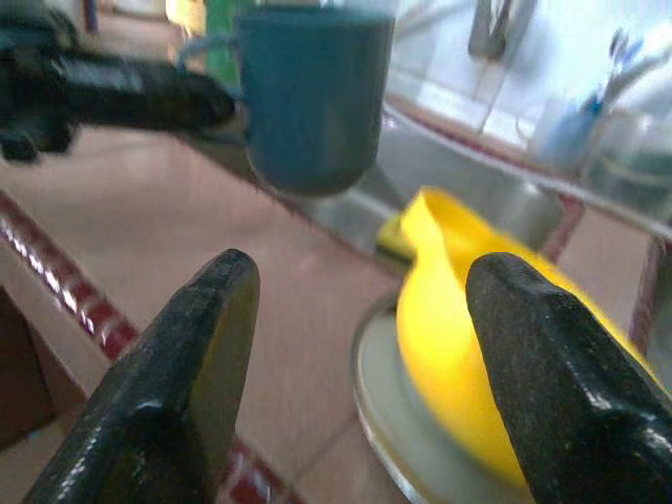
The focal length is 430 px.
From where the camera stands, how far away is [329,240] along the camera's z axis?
313 mm

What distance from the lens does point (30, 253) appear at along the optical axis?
25.1 centimetres

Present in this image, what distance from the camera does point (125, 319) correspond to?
222 mm

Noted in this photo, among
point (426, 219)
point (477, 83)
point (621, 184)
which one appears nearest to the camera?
point (426, 219)

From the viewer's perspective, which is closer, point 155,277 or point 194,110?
point 194,110

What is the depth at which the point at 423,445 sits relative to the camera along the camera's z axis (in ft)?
0.513

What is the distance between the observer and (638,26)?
18.65 inches

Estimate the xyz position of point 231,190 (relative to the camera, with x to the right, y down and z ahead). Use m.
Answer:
(-0.086, -0.047, 0.345)

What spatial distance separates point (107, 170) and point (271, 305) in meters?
0.193

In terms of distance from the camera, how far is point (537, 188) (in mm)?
504

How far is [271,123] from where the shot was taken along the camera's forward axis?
0.207m

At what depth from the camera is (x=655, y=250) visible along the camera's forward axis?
41.4 centimetres

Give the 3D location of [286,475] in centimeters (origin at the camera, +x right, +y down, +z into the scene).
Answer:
(-2.1, 9.4, 17.4)

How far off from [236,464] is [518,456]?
0.445ft

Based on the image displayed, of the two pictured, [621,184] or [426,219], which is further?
[621,184]

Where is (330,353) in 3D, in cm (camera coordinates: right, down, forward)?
(-0.3, 5.7, 22.8)

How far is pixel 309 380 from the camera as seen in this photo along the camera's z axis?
0.213 metres

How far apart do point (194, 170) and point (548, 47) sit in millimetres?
466

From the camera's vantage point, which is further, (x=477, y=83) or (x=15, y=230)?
(x=477, y=83)

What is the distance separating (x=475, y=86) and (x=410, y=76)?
0.106 m

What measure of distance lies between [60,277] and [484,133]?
0.554 m

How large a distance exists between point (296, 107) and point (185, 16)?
0.606m

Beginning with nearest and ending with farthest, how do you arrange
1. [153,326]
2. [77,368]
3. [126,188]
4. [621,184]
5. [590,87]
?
[153,326]
[77,368]
[126,188]
[621,184]
[590,87]
